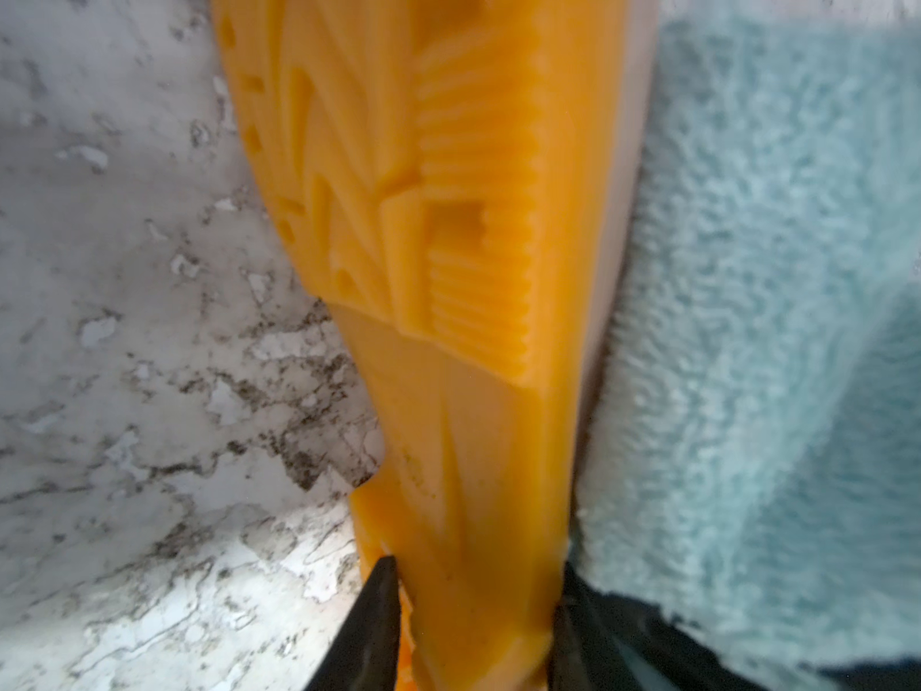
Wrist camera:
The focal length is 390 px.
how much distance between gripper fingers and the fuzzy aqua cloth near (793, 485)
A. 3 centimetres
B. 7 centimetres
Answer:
B
